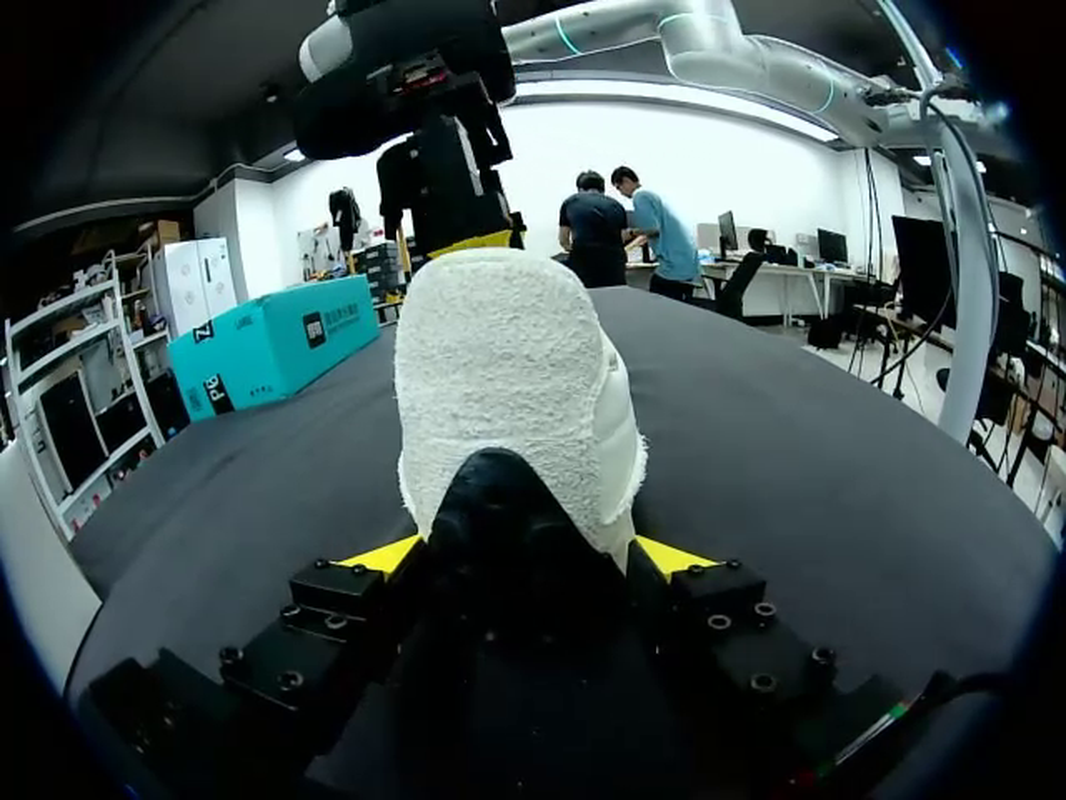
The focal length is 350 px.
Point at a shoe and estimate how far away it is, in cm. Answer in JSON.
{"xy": [515, 375], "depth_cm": 8.4}
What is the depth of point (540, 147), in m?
2.60
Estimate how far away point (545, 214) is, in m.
2.87
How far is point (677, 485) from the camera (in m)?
0.17
